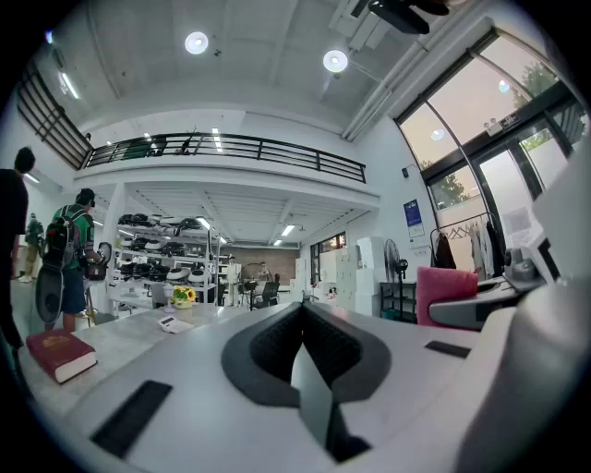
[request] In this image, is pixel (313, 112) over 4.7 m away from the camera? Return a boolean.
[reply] false
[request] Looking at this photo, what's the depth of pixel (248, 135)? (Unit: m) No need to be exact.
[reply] 2.8
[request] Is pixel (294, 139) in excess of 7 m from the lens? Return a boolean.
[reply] false
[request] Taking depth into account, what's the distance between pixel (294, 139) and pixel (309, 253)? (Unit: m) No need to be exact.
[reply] 4.8
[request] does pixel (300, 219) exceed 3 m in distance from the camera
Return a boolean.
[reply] true
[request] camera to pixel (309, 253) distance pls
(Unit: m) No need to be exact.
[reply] 6.5
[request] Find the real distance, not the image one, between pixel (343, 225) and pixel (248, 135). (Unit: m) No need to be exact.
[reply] 3.7
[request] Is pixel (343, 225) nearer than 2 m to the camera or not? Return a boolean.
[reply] false
